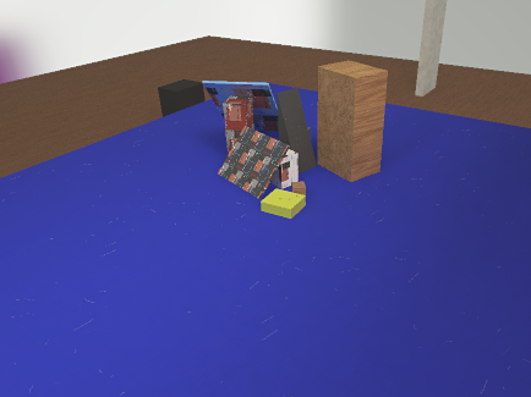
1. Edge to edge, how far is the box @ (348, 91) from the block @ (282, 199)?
about 12.8 centimeters
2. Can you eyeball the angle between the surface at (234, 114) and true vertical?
about 0°
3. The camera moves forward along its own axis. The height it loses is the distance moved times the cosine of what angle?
about 61°
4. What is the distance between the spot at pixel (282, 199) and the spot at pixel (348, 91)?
about 23.7 centimeters
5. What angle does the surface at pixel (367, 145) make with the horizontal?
about 90°
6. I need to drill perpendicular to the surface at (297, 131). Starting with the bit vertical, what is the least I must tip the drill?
about 71°
